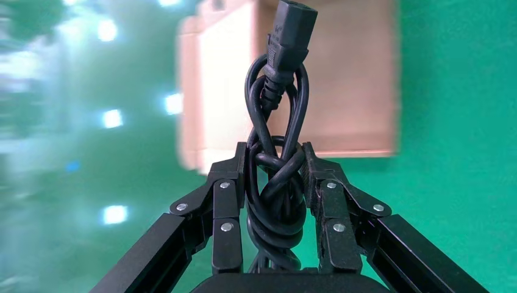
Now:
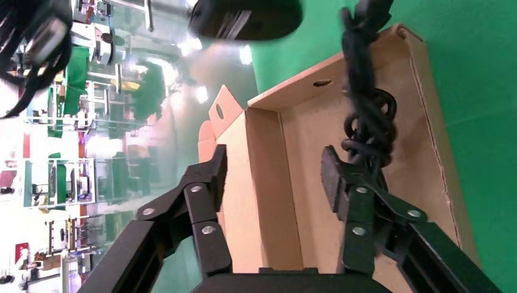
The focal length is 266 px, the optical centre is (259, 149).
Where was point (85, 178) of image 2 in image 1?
out of view
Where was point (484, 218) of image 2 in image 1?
[403, 77]
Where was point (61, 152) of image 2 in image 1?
out of view
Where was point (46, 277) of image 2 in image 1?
out of view
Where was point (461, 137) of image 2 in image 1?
[400, 31]
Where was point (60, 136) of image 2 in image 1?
out of view
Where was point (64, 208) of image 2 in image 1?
out of view
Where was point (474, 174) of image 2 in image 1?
[403, 52]
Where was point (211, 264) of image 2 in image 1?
on the gripper
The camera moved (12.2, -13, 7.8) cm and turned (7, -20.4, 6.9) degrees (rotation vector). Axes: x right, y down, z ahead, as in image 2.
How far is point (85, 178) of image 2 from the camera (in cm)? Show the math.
In image 1: out of view, so can't triangulate
Depth by eye: about 499.7 cm
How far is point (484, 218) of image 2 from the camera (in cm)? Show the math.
In image 1: (403, 77)
Lens distortion: small
Without the rotation = (403, 77) rotated by (-7, 20.4, -6.9) degrees = (541, 66)
Disparity in y = 66 - 218 = -152 px
Pixels from centre = 66 - 149 = -83 px
Depth = (focal length * move down - pixels from centre * move ahead) / disparity = (266 * (-13) - (-83) * 7.8) / (-152) = (-3458 - (-647.4)) / (-152) = -2810.6 / (-152) = 18.5 cm
